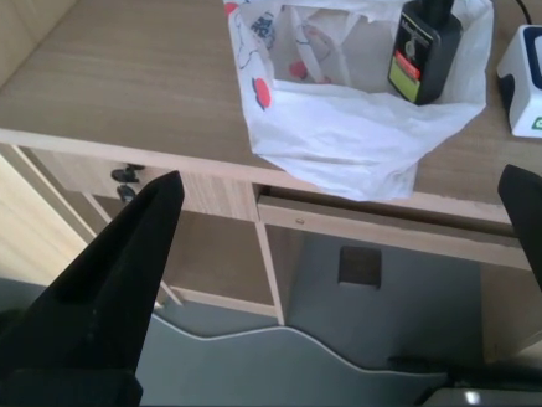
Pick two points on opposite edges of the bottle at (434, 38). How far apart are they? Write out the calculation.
Physical size ≈ 6.3 cm
Edge pixels: (398, 31), (458, 44)
Size in pixels = √((458 − 398)² + (44 − 31)²) = 61 px
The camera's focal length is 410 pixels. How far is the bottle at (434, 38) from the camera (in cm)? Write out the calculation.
Distance = focal length × physical size / size in pixels = 410 × 6.3 / 61 = 42.3 cm
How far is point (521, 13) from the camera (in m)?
0.59
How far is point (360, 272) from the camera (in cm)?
111.6
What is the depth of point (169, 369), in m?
1.00
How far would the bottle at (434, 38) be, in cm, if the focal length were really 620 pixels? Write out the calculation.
Distance = focal length × physical size / size in pixels = 620 × 6.3 / 61 = 64.0 cm
